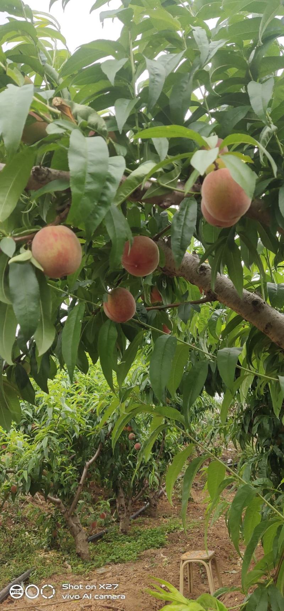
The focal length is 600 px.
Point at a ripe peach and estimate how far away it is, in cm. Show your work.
Pixel: (224, 196)
Edge pixels: (209, 173), (238, 217)
Size in pixels = √((238 − 209)² + (217 − 173)²) = 53 px
Actual size ≈ 7.2 cm
Depth = focal length × actual size / size in pixels = 600 × 7.2 / 53 = 81.5 cm
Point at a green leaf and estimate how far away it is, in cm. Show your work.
Pixel: (87, 178)
Edge pixels: (87, 138), (87, 231)
Size in pixels = 231 − 138 = 93 px
Actual size ≈ 12.1 cm
Depth = focal length × actual size / size in pixels = 600 × 12.1 / 93 = 78.1 cm
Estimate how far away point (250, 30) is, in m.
0.91
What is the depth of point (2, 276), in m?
0.83
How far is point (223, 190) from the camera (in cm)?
81.8
